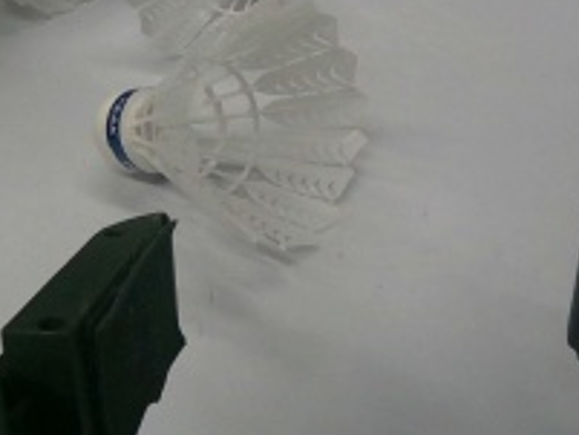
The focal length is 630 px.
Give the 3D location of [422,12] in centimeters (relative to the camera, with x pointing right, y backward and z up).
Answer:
(5.2, -24.5, 8.0)

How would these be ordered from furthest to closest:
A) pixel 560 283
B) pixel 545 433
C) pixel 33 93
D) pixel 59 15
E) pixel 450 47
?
pixel 59 15
pixel 33 93
pixel 450 47
pixel 560 283
pixel 545 433

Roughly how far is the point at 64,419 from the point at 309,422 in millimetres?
75

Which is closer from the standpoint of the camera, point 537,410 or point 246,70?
point 537,410

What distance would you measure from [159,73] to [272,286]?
4.75 inches

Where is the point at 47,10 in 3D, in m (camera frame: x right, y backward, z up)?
(-0.113, -0.303, 0.097)

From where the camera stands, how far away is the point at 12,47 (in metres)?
0.28

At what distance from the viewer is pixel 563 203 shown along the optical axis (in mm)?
165

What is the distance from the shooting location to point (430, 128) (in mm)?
196

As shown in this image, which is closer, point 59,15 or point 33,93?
point 33,93

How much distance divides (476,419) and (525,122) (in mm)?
101

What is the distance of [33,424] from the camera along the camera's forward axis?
0.07 metres

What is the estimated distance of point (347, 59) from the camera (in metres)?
0.18

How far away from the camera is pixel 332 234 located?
17.1cm

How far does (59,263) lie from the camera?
0.18 metres

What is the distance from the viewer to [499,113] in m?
0.20

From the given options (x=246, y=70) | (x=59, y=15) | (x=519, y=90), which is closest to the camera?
(x=246, y=70)

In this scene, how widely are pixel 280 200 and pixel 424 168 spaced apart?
4.3 cm

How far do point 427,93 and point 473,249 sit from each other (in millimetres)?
70

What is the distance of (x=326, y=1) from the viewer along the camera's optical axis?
0.867ft

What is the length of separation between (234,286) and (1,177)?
0.340 feet

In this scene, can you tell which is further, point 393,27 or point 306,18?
point 393,27

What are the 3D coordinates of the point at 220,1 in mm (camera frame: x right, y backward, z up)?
(-29, -273, 92)
